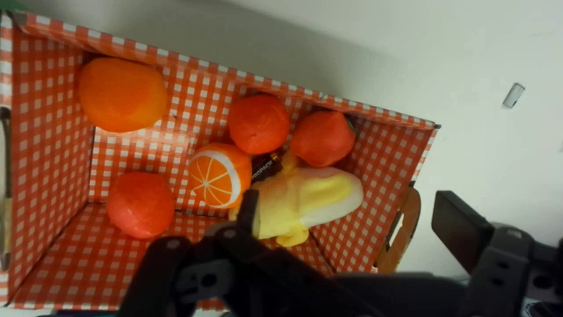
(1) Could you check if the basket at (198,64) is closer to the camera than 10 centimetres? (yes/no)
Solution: No.
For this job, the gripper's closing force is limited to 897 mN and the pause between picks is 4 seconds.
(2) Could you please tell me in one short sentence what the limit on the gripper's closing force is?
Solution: The gripper's closing force is limited to 897 mN.
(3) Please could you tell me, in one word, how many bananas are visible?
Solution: One
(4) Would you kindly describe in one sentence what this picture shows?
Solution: A black gripper is above an open red-and-white checked box holding toy fruit, including a peeled banana and several round orange and red pieces, along with a small battery-like cylinder.
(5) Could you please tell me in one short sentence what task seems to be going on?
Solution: The gripper seems to be picking items from, or placing them into, an open checked box.
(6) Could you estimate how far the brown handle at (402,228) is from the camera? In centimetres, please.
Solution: 24.2
